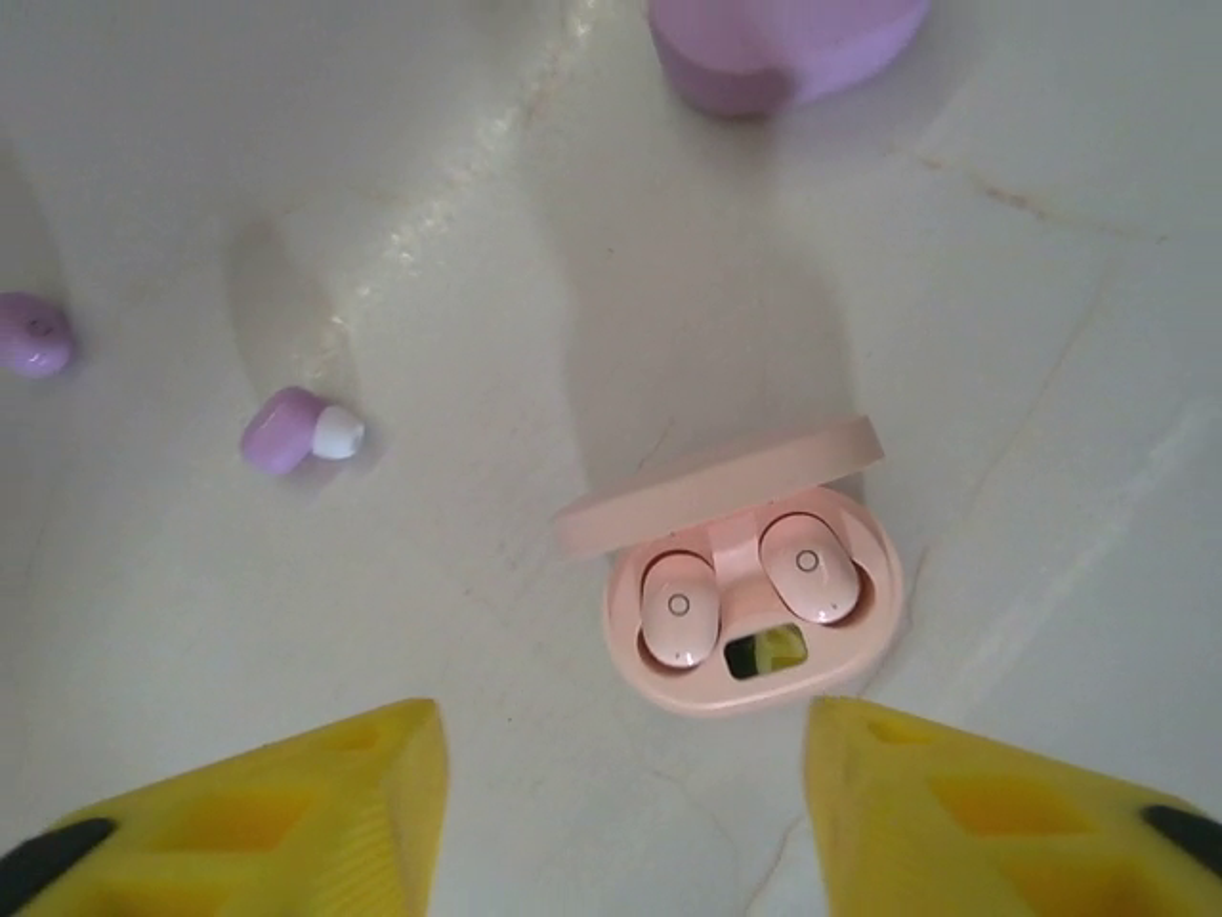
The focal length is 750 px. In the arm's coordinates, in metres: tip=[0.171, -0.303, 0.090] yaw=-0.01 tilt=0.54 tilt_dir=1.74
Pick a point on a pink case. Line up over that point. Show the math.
Pink case: pixel (755, 612)
Going straight down, the gripper lands at: (654, 656)
Gap right in the picture ~ 0.020 m
Gap up in the picture ~ 0.008 m
Picture right, in the arm's axes = (cos(yaw), sin(yaw)) = (cos(-0.01), sin(-0.01)) = (1.000, -0.010)
Picture up, in the arm's axes = (-sin(yaw), cos(yaw)) = (0.010, 1.000)
Move = gap right * picture right + gap up * picture up = 0.020 * (1.000, -0.010) + 0.008 * (0.010, 1.000) = (0.020, 0.008) m
Target = tip + move = (0.171, -0.303) + (0.020, 0.008) = (0.191, -0.295) m
Length of the move = sqrt(0.020**2 + 0.008**2) = 0.022 m
Lined up to begin with (within 0.02 m)? 0.022 >= 0.02, so no
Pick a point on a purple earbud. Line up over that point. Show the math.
Purple earbud: pixel (296, 430)
Going straight down, the gripper lands at: (654, 656)
Gap right in the picture ~ -0.078 m
Gap up in the picture ~ 0.047 m
Picture right, in the arm's axes = (cos(yaw), sin(yaw)) = (cos(-0.01), sin(-0.01)) = (1.000, -0.010)
Picture up, in the arm's axes = (-sin(yaw), cos(yaw)) = (0.010, 1.000)
Move = gap right * picture right + gap up * picture up = -0.078 * (1.000, -0.010) + 0.047 * (0.010, 1.000) = (-0.078, 0.048) m
Target = tip + move = (0.171, -0.303) + (-0.078, 0.048) = (0.093, -0.255) m
Length of the move = sqrt((-0.078)**2 + 0.048**2) = 0.092 m
Lined up to begin with (within 0.02 m)? 0.092 >= 0.02, so no
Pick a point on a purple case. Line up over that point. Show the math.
Purple case: pixel (783, 48)
Going straight down, the gripper lands at: (654, 656)
Gap right in the picture ~ 0.028 m
Gap up in the picture ~ 0.117 m
Picture right, in the arm's axes = (cos(yaw), sin(yaw)) = (cos(-0.01), sin(-0.01)) = (1.000, -0.010)
Picture up, in the arm's axes = (-sin(yaw), cos(yaw)) = (0.010, 1.000)
Move = gap right * picture right + gap up * picture up = 0.028 * (1.000, -0.010) + 0.117 * (0.010, 1.000) = (0.029, 0.117) m
Target = tip + move = (0.171, -0.303) + (0.029, 0.117) = (0.200, -0.186) m
Length of the move = sqrt(0.029**2 + 0.117**2) = 0.121 m
Lined up to begin with (within 0.02 m)? 0.121 >= 0.02, so no
